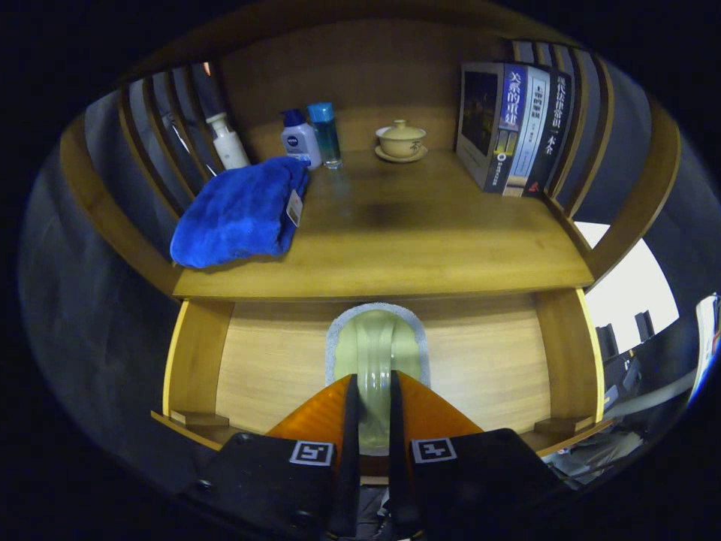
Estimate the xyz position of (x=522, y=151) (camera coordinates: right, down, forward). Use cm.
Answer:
(21.2, -18.7, 23.7)

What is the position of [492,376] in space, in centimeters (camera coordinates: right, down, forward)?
(17.8, 16.5, 26.9)

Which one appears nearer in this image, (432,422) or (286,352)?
(432,422)

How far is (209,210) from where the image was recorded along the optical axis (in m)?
0.281

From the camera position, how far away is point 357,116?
37.8 cm

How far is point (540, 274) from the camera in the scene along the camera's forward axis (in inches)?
8.59

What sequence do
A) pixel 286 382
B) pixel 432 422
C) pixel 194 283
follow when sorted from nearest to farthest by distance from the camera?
pixel 432 422 < pixel 194 283 < pixel 286 382

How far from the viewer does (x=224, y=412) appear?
0.279 m

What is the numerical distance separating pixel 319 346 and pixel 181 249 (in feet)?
0.815

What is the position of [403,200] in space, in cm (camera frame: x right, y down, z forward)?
(5.8, -11.0, 32.2)

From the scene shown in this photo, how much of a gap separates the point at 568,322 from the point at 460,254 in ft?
0.608

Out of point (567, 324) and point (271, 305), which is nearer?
point (567, 324)

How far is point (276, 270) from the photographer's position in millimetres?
271

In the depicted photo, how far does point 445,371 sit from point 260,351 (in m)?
0.273

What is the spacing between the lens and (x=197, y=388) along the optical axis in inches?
10.19

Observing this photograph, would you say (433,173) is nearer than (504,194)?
No

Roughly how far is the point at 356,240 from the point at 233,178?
0.741 feet

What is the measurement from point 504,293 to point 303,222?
0.264 metres

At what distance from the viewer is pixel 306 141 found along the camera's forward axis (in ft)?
1.155

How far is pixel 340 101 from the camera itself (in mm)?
349

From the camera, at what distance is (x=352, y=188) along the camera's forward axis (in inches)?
14.03

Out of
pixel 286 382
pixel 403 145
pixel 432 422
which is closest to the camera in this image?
pixel 432 422

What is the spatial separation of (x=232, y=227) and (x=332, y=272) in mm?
129
